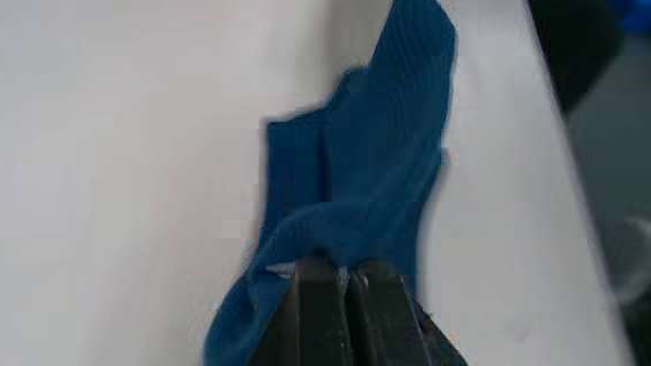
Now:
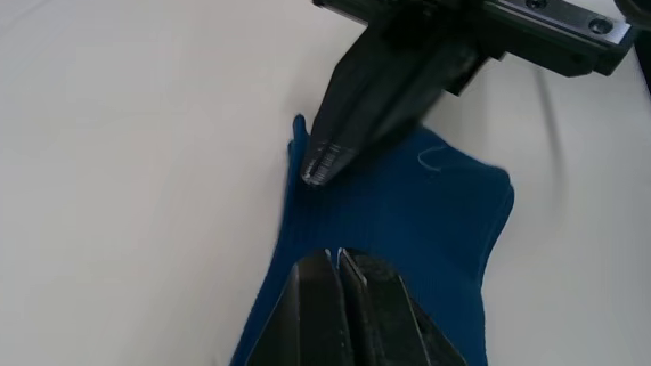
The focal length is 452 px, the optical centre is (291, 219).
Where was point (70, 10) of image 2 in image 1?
[27, 25]
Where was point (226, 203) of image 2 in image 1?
[215, 194]
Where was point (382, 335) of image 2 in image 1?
on the gripper
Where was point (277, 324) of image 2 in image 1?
on the gripper
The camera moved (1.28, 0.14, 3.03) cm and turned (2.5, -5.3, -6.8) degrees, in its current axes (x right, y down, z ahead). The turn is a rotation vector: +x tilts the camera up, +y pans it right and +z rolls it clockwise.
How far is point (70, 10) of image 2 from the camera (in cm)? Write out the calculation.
In image 1: (27, 25)
Lens distortion: small
With the camera's turn undone = (27, 25) rotated by (-2.5, 5.3, 6.8) degrees = (106, 31)
Shift in x = 106 - 70 = 36 px
Pixels from centre = 106 - 291 = -185 px
Depth = (focal length * move right - pixels from centre * move ahead) / shift = (452 * 1.28 - (-185) * 3.03) / 36 = (578.56 - (-560.55)) / 36 = 1139.11 / 36 = 31.6 cm
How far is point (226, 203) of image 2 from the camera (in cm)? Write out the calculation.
In image 1: (215, 194)
Lens distortion: small
With the camera's turn undone = (215, 194) rotated by (-2.5, 5.3, 6.8) degrees = (260, 208)
Shift in x = 260 - 226 = 34 px
Pixels from centre = 260 - 291 = -31 px
Depth = (focal length * move right - pixels from centre * move ahead) / shift = (452 * 1.28 - (-31) * 3.03) / 34 = (578.56 - (-93.93)) / 34 = 672.49 / 34 = 19.8 cm
